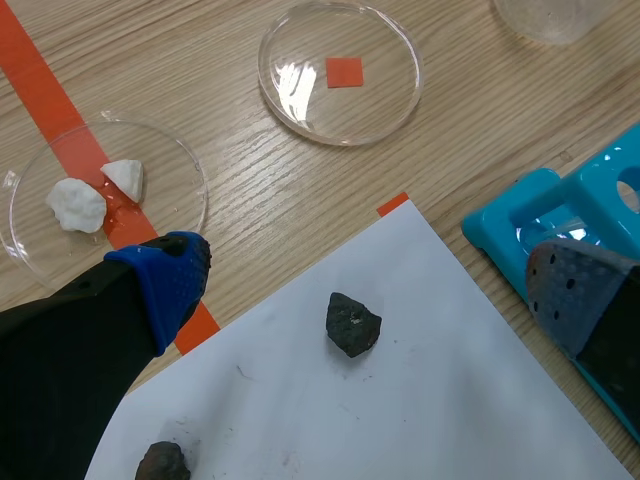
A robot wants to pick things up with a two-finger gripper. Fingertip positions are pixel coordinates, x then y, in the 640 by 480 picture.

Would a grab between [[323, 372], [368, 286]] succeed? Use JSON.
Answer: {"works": true}

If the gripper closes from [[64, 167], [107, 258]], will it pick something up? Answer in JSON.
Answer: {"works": true}

